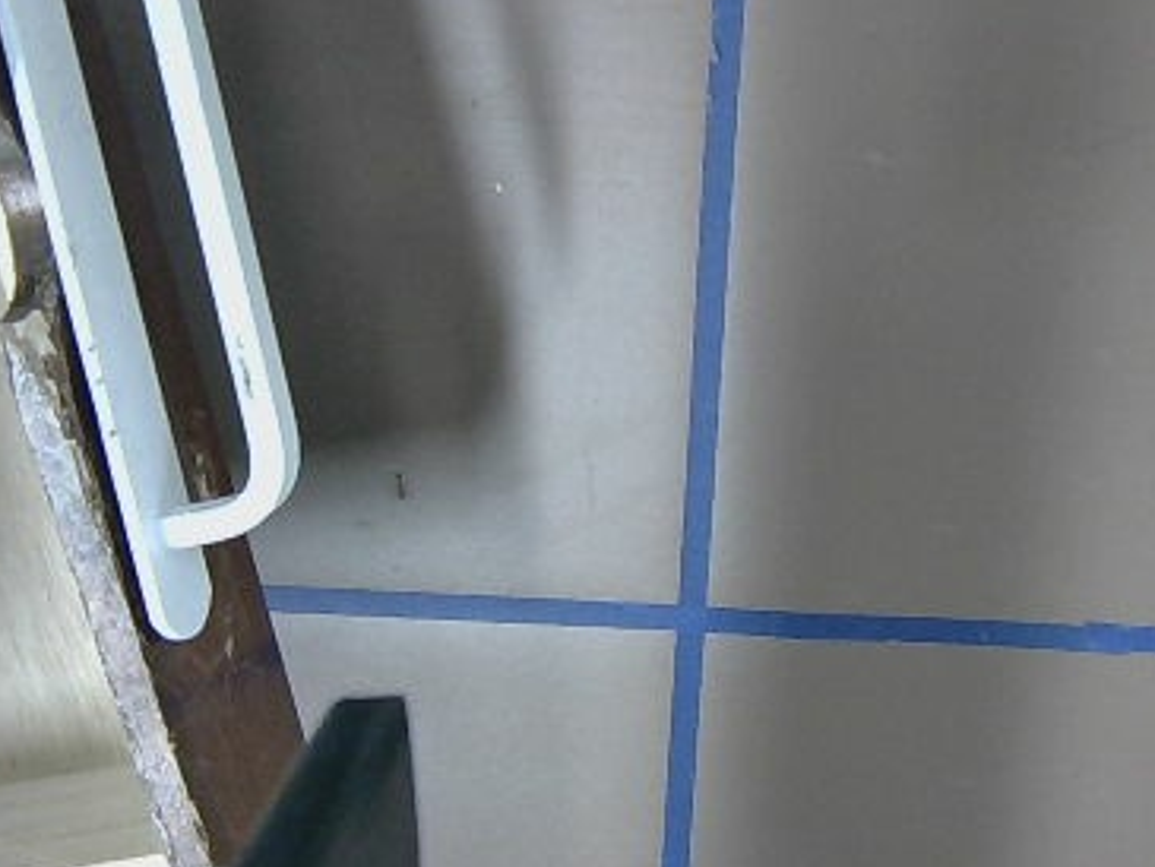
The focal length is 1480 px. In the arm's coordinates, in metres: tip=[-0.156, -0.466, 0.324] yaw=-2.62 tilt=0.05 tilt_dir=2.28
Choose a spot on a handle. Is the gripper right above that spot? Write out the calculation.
Handle: pixel (219, 200)
Where the gripper would land: (800, 235)
Offset right in the picture ~ -0.124 m
Offset up in the picture ~ 0.035 m
Picture right, in the arm's axes = (cos(yaw), sin(yaw)) = (cos(-2.62), sin(-2.62)) = (-0.867, -0.498)
Picture up, in the arm's axes = (-sin(yaw), cos(yaw)) = (0.498, -0.867)
Move = offset right * picture right + offset up * picture up = -0.124 * (-0.867, -0.498) + 0.035 * (0.498, -0.867) = (0.125, 0.031) m
New position = tip + move = (-0.156, -0.466) + (0.125, 0.031) = (-0.031, -0.435) m
Length of the move = sqrt(0.125**2 + 0.031**2) = 0.129 m
Lined up (within 0.02 m)? 0.129 >= 0.02, so no
